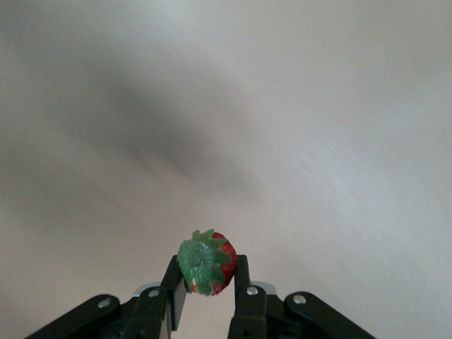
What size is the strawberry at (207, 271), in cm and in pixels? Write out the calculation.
Real span: about 3.2 cm
Endpoints: (207, 231), (207, 294)
Apparent span = 294 - 231 = 63 px
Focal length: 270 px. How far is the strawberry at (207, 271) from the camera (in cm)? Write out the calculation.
Distance = focal length * real span / apparent span = 270 * 3.2 / 63 = 13.7 cm
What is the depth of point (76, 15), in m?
0.27
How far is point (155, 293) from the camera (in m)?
0.12
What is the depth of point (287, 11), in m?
0.25
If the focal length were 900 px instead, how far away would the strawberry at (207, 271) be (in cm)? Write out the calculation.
Distance = focal length * real span / apparent span = 900 * 3.2 / 63 = 45.7 cm
